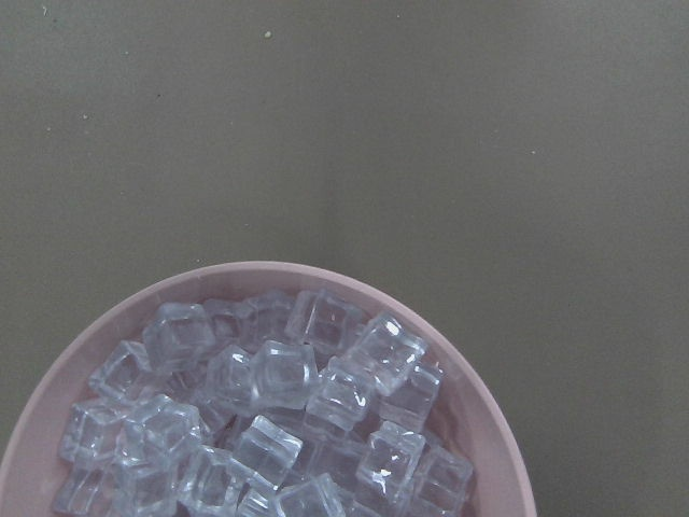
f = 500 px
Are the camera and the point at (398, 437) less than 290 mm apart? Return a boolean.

True

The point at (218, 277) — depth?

208 mm

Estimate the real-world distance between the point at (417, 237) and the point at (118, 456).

185 mm

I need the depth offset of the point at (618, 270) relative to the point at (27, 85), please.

-46 mm

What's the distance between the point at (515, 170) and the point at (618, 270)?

80 mm

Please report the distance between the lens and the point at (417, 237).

290 mm

